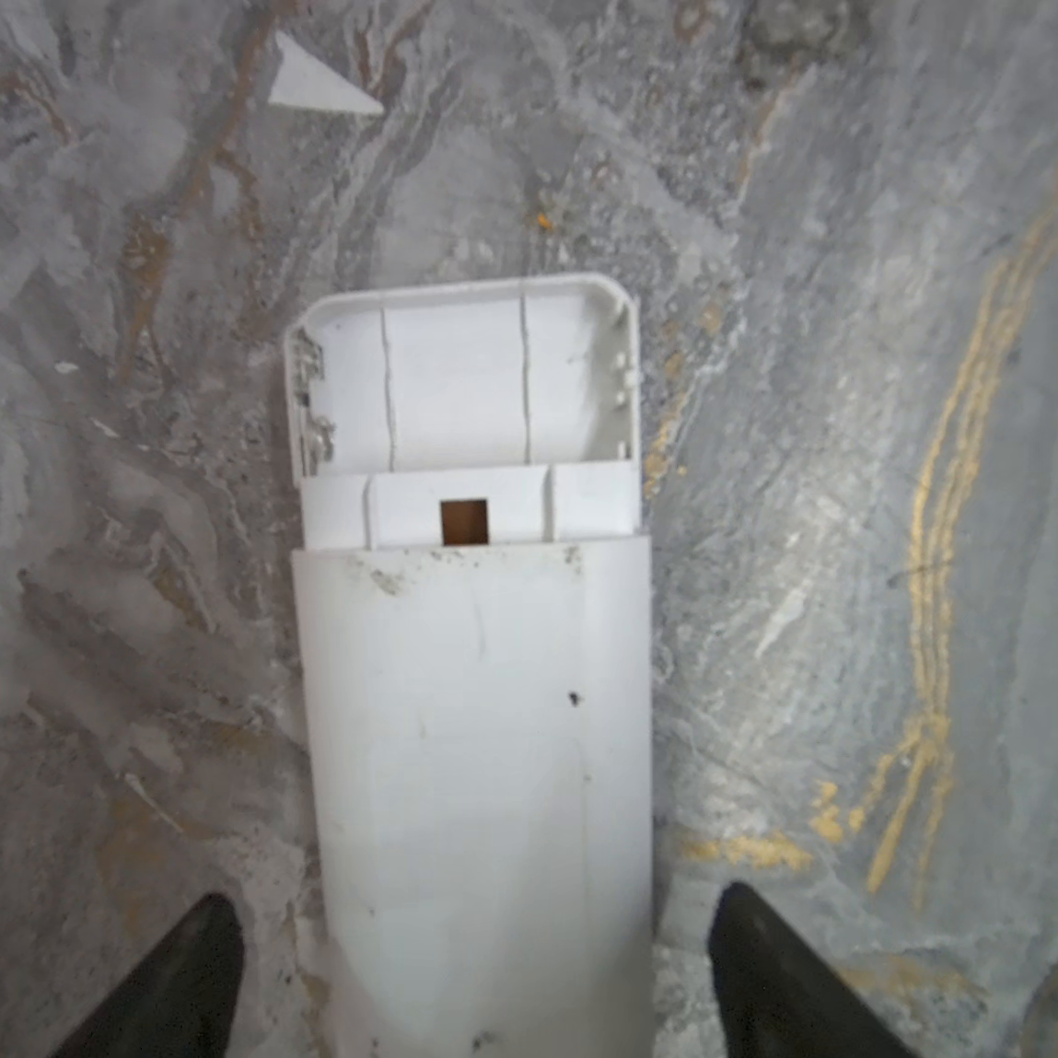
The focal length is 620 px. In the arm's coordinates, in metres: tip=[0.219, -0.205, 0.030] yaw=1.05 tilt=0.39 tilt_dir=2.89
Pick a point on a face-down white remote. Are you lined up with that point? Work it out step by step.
Face-down white remote: at (470, 747)
Where the gripper would land: (469, 923)
Offset right in the image: about 0.001 m
Offset up in the image: about 0.027 m
Image right, in the arm's axes = (cos(yaw), sin(yaw)) = (cos(1.05), sin(1.05)) = (0.498, 0.867)
Image up, in the arm's axes = (-sin(yaw), cos(yaw)) = (-0.867, 0.498)
Move = offset right * image right + offset up * image up = 0.001 * (0.498, 0.867) + 0.027 * (-0.867, 0.498) = (-0.023, 0.014) m
Target = tip + move = (0.219, -0.205) + (-0.023, 0.014) = (0.196, -0.191) m
Distance to move = sqrt((-0.023)^2 + 0.014^2) = 0.027 m
Lined up (within 0.02 m)? 0.027 >= 0.02, so no
